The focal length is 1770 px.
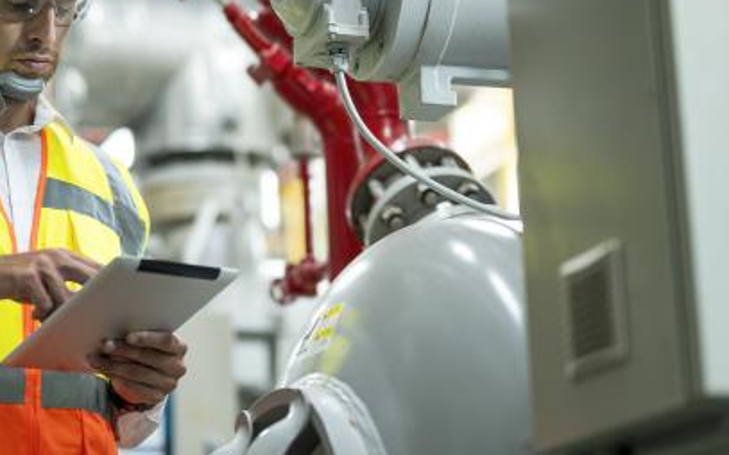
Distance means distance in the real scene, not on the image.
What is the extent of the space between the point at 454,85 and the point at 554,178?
75cm

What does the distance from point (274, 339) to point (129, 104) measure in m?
1.55

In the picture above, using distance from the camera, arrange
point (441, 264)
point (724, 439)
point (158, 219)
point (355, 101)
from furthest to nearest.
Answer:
point (158, 219)
point (355, 101)
point (441, 264)
point (724, 439)

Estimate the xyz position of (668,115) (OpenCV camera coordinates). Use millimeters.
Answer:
(243, -90, 1431)

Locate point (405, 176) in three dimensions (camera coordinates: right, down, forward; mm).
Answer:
(63, -78, 2711)

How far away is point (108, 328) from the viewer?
7.19ft

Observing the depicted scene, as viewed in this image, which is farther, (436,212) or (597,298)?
(436,212)

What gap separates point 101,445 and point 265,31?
1390mm

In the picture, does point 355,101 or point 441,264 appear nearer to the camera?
point 441,264

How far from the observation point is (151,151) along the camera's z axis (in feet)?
22.1

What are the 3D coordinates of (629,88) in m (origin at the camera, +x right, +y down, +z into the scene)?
(0.22, -0.12, 1.49)

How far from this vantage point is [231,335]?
17.5 ft

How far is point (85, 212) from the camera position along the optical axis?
8.45ft

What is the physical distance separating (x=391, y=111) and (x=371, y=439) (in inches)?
55.3

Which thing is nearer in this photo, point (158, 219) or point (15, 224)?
point (15, 224)

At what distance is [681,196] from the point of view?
4.61 feet

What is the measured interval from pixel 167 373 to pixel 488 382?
19.4 inches

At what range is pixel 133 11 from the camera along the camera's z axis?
21.7ft

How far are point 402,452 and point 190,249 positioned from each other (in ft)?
13.6

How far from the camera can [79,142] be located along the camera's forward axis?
2.69m

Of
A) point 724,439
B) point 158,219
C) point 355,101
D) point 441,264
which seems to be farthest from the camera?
point 158,219

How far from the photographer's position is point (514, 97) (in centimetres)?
172

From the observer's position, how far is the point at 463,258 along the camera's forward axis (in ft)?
7.20
